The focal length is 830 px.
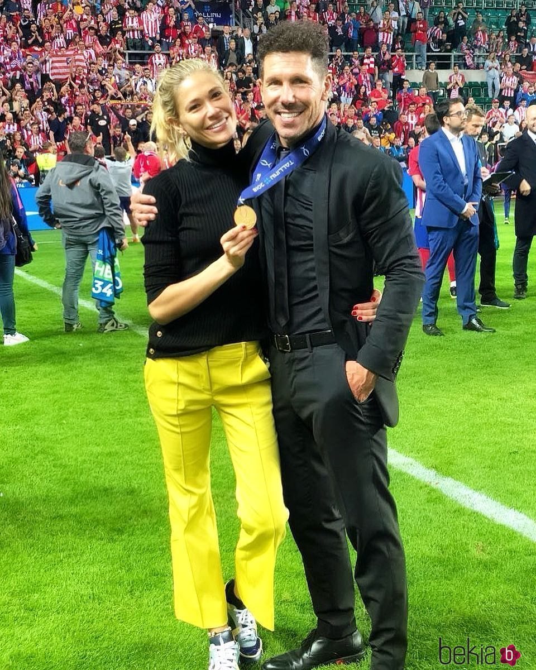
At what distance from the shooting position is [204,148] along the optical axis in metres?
2.52

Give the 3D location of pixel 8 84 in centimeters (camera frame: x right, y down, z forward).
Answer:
(-644, -623, 2064)

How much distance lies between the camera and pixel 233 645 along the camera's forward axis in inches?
107

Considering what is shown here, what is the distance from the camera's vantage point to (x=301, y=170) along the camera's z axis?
237cm

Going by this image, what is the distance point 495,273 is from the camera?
1010cm

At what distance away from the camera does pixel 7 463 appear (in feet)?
15.5

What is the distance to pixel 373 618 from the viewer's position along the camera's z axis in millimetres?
2496

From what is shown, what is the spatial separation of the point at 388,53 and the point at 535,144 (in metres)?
20.6

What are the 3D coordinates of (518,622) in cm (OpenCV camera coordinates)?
(89, 102, 295)

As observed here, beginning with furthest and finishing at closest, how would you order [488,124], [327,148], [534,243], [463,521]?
[488,124] → [534,243] → [463,521] → [327,148]

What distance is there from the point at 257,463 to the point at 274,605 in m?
0.86

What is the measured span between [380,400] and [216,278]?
60cm

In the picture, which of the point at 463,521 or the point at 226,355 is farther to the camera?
the point at 463,521

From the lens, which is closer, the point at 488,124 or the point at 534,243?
the point at 534,243

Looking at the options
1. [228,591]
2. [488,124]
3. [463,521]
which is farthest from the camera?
[488,124]

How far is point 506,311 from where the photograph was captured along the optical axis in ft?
27.8

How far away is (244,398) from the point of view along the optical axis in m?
2.58

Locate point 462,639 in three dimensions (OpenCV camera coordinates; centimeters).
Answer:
(67, 105, 287)

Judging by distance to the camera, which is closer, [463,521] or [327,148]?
[327,148]

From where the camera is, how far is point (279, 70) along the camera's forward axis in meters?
2.30

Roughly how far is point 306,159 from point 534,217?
23.4 feet

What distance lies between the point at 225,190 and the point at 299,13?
1076 inches

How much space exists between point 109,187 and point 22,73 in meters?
14.8
